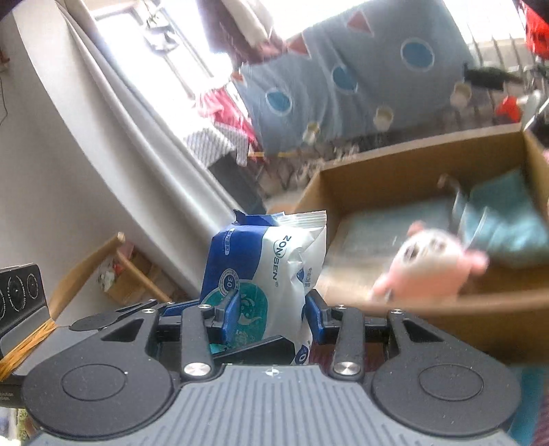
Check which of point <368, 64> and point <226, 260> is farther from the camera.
point <368, 64>
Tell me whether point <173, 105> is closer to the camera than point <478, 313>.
No
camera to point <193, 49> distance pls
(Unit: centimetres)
176.3
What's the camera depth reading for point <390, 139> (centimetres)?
151.6
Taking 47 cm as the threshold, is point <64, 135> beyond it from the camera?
Yes
